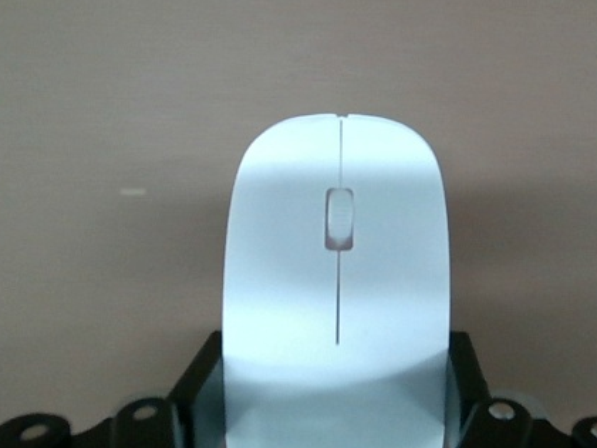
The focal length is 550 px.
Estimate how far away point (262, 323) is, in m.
0.137
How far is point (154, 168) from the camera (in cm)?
21.5
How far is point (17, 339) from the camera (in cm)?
21.1
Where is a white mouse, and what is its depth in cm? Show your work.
Position in the image: (337, 273)
Endpoints: (223, 300), (448, 300)
Size in the image = 448 - 223 = 225 px
Real size ≈ 5.7 cm
Distance = focal length × real size / size in the image = 550 × 5.7 / 225 = 13.9 cm
